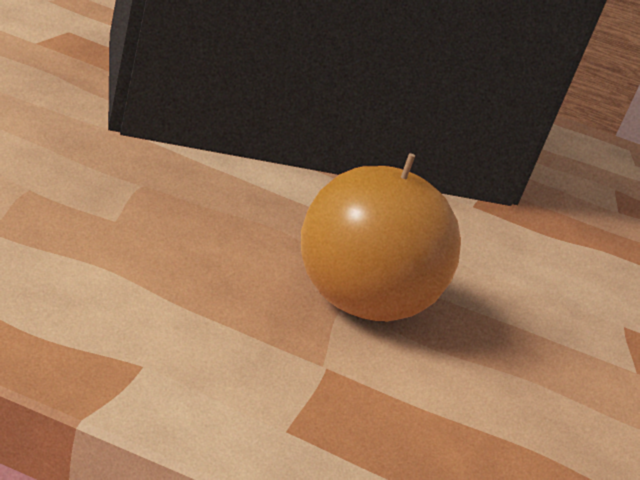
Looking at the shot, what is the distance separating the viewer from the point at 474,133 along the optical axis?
19.54 inches

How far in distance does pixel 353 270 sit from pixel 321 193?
0.038 metres

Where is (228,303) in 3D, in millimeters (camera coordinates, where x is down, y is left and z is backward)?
(25, 36, -340)

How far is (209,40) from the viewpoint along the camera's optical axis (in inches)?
17.22

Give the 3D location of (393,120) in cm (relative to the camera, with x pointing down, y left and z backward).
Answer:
(-6.7, -4.1, -48.1)

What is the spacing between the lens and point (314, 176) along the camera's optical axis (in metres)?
0.479

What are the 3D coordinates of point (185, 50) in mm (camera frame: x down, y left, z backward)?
(-97, 69, -438)

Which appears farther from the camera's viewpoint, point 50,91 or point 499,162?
point 499,162

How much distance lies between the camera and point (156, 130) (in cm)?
45.6

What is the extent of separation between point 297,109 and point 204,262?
0.137 metres

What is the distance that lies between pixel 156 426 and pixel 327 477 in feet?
0.183

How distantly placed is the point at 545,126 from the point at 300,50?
15.6 cm

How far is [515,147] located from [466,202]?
4.3 cm

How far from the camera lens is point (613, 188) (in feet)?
2.034

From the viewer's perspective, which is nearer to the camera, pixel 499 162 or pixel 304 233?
pixel 304 233

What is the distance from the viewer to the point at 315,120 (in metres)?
0.472

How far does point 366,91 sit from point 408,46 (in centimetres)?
3.3

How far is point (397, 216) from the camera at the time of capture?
1.067ft

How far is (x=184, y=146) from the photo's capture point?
1.521 ft

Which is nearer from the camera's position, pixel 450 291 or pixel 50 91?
pixel 450 291

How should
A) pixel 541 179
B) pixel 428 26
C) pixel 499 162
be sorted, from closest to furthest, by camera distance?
pixel 428 26, pixel 499 162, pixel 541 179

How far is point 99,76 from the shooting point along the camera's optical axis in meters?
0.521

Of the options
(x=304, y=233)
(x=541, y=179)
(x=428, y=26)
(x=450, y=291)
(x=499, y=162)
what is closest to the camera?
(x=304, y=233)
